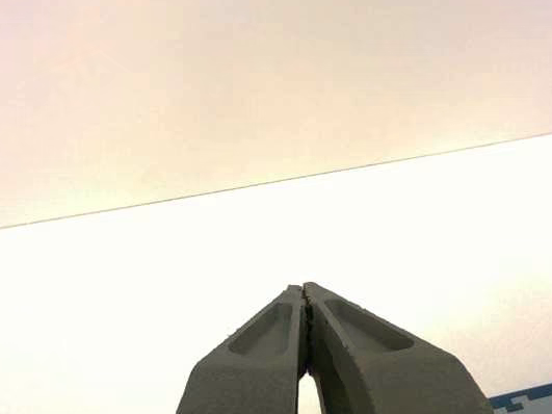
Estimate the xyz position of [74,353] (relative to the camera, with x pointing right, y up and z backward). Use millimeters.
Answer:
(-229, -166, -502)

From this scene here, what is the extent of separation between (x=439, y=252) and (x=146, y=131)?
409mm

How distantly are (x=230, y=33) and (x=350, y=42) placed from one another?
0.144 metres

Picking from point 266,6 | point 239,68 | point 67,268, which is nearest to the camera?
point 266,6

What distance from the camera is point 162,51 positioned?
48.6cm

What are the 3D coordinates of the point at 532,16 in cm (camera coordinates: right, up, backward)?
(32.3, 24.0, -57.3)

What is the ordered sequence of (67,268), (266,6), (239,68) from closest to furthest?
(266,6), (239,68), (67,268)

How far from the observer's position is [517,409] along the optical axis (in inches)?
16.01

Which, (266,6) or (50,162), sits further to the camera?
(50,162)

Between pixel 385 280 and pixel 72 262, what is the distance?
40.4 centimetres

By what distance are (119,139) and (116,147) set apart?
12 millimetres

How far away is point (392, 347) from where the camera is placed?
0.089 meters

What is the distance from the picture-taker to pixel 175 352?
1.658 feet

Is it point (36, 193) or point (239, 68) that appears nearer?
point (239, 68)

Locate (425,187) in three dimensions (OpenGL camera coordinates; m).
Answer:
(0.223, 0.028, -0.674)

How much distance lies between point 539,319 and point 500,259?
3.50 inches

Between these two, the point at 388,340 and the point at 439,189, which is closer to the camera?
the point at 388,340

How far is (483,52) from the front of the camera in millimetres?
595

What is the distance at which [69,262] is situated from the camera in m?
0.579

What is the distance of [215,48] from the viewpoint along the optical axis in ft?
1.634

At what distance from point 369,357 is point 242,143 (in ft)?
1.760

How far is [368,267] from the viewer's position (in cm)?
58.1

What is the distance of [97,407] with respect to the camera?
0.466 m
